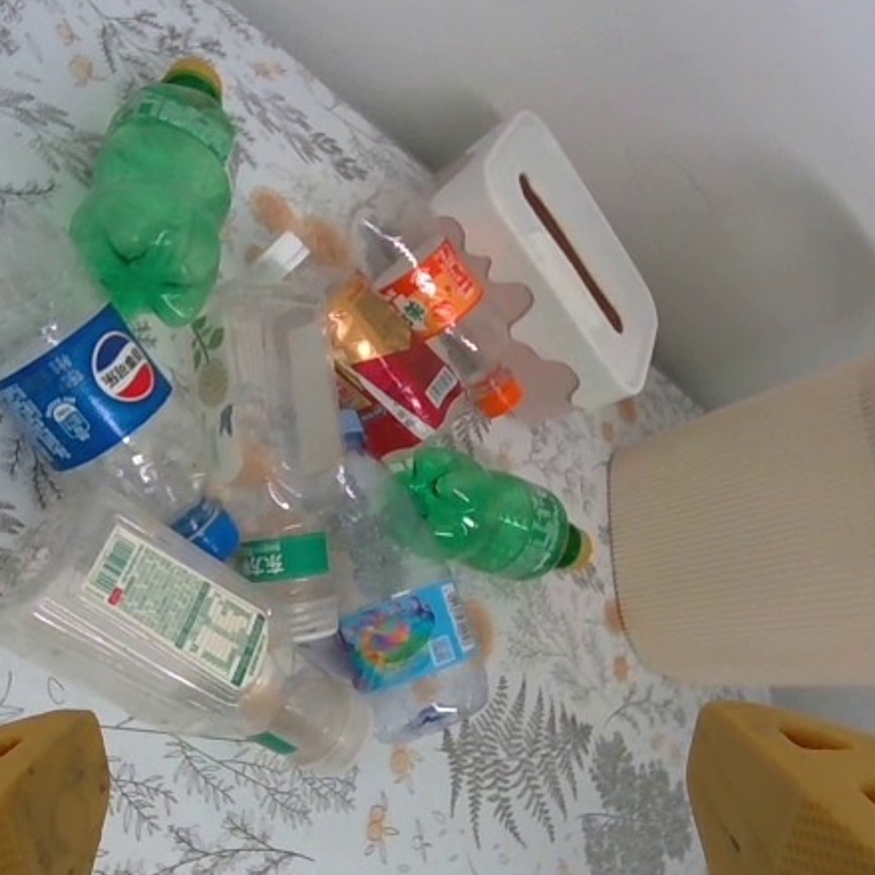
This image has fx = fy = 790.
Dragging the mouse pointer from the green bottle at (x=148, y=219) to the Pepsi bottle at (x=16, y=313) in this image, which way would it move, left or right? left
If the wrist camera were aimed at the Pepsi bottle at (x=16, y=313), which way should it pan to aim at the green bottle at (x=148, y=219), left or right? right
